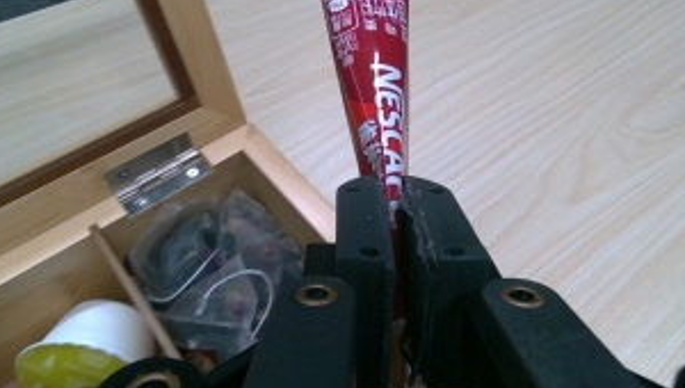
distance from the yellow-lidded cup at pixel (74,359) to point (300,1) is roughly 32cm
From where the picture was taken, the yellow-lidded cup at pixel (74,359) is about 19cm away.
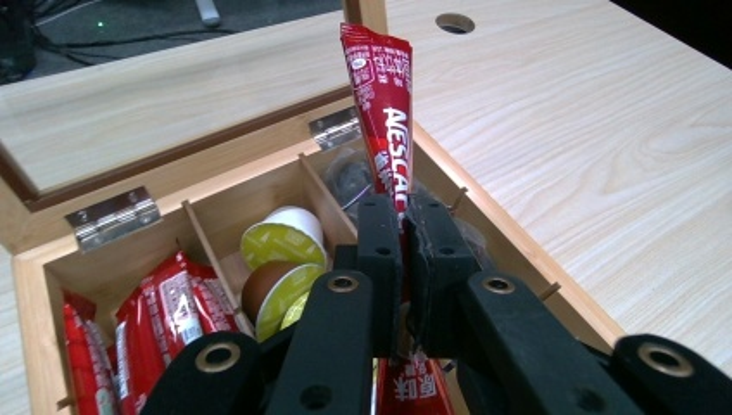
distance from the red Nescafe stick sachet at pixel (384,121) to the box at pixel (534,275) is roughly 13cm
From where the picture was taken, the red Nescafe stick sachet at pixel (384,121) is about 11cm away.
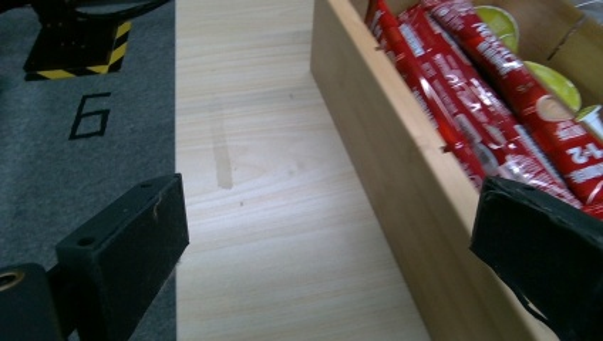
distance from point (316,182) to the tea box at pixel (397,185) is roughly 6cm
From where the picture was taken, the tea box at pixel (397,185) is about 16cm away.
